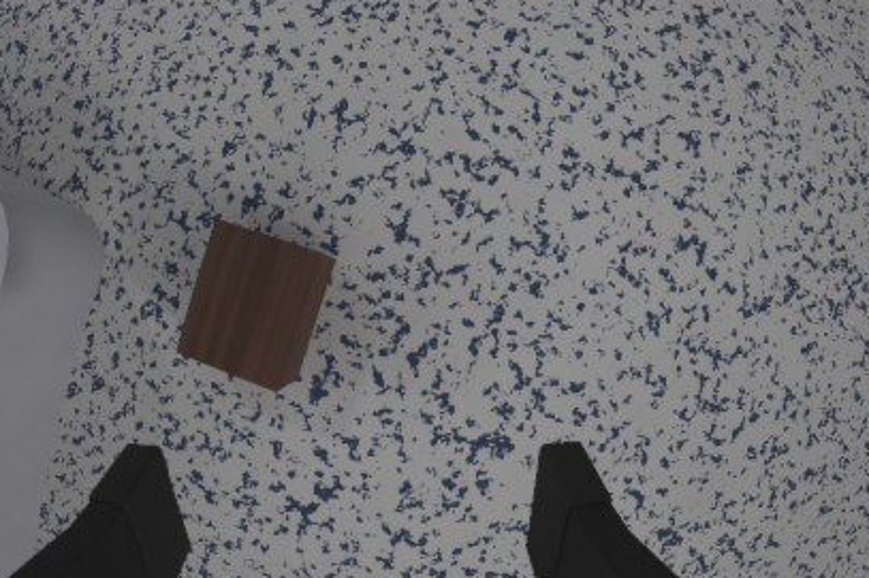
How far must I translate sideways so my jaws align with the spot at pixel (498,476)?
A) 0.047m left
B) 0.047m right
B
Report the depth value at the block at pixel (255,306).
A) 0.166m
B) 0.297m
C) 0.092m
A
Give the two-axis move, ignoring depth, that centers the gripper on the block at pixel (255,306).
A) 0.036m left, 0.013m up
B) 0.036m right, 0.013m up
A
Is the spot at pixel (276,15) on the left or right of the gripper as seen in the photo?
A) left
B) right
A
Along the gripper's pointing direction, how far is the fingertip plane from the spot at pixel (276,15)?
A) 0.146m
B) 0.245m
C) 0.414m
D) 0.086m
A
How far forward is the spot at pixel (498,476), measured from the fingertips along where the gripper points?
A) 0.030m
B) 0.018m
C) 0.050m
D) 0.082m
D
